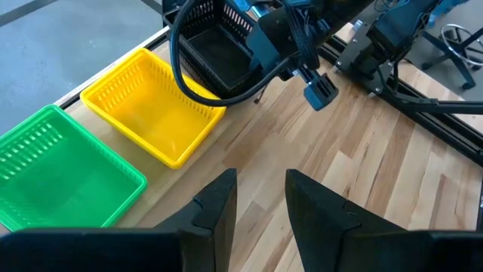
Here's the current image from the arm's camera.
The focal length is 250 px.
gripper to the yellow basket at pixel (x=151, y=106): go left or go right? left
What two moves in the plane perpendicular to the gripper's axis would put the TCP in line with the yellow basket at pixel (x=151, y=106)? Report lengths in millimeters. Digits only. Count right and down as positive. [-156, 28]
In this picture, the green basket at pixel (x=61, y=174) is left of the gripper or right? left
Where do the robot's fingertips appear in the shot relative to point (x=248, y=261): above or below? Above.
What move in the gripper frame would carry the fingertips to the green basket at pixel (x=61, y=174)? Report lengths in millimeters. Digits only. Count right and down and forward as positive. [-252, 99, 188]
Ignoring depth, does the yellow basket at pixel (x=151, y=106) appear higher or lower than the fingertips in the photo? Higher.
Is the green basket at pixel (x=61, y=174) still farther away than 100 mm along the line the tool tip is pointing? Yes.
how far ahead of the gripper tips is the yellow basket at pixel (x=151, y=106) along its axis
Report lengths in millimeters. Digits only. 281
